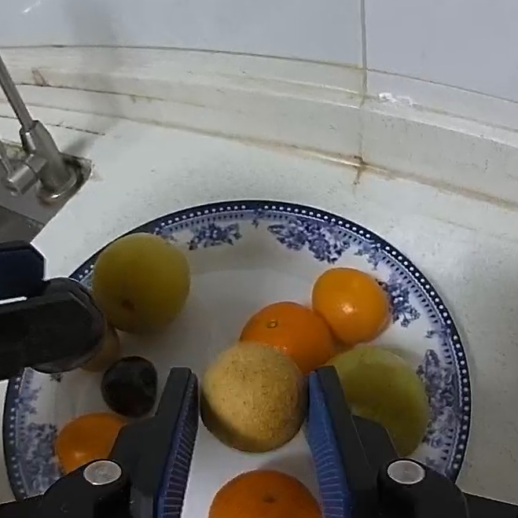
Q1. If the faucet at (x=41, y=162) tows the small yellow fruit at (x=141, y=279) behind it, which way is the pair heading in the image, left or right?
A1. left

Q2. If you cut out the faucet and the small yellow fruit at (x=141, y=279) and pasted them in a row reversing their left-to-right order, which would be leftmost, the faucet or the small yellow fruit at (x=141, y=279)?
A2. the small yellow fruit

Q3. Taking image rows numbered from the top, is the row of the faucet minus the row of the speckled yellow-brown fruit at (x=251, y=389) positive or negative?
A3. negative

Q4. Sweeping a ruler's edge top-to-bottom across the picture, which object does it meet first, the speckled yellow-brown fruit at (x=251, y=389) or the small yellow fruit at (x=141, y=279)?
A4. the small yellow fruit

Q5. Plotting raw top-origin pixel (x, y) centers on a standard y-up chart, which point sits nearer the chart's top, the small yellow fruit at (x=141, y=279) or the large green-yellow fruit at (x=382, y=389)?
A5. the large green-yellow fruit

